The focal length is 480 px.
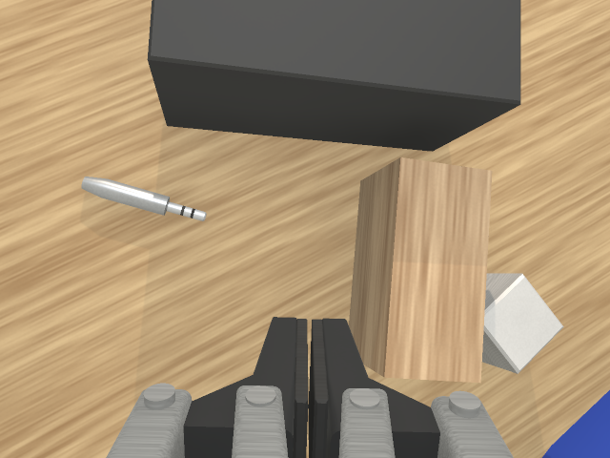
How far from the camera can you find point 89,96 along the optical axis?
172 millimetres

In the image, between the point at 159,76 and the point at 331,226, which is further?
the point at 331,226

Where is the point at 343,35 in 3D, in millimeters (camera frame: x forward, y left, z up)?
(130, -10, 52)

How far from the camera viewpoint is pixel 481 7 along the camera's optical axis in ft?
0.457

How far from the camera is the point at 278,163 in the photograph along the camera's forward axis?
183 mm

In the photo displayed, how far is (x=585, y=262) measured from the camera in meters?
0.206

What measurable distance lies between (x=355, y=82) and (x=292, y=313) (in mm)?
89

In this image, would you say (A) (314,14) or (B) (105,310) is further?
(B) (105,310)

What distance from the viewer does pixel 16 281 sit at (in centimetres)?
16.2

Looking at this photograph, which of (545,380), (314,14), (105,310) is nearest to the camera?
(314,14)

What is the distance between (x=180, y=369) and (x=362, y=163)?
0.103 m

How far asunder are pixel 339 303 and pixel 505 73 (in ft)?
0.317

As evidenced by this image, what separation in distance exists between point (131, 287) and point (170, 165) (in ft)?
0.150

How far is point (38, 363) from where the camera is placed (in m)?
0.162

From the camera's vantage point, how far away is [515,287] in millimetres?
171

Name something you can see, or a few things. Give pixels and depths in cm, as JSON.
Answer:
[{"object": "box", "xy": [337, 68], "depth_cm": 12.9}, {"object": "plug", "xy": [137, 197], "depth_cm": 16.6}, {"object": "block", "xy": [421, 270], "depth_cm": 14.8}]

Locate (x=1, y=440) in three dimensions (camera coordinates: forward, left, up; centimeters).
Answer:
(15.8, 9.9, -6.9)

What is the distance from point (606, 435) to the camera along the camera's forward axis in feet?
0.601
